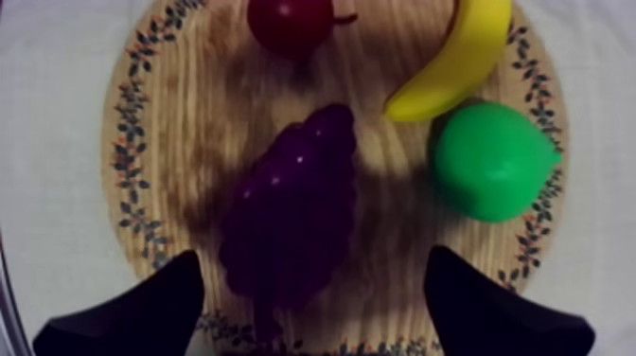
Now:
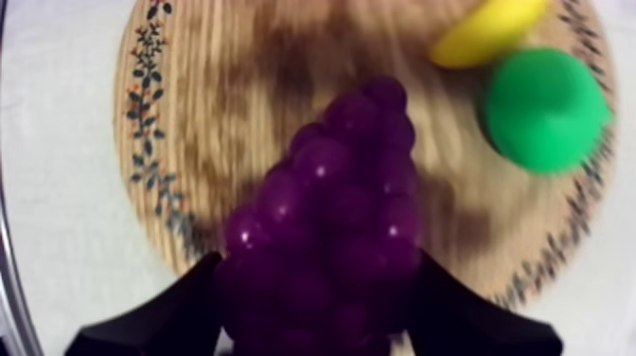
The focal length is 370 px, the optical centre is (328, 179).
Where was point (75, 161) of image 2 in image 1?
[66, 204]
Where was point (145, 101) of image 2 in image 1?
[130, 154]
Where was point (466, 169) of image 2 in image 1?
[419, 213]
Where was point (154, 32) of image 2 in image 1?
[136, 89]
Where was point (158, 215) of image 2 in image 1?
[145, 257]
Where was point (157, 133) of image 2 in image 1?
[142, 183]
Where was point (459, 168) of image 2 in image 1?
[413, 211]
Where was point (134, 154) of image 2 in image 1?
[122, 202]
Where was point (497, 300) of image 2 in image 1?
hidden
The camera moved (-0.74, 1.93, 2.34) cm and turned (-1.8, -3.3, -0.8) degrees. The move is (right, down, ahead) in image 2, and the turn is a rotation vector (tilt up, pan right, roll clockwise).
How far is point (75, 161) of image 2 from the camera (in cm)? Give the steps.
In image 1: (66, 204)
Lens distortion: too large to triangulate
Depth ≈ 19.1 cm
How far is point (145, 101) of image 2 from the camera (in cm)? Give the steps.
In image 1: (130, 154)
Lens distortion: too large to triangulate
Depth ≈ 17.8 cm
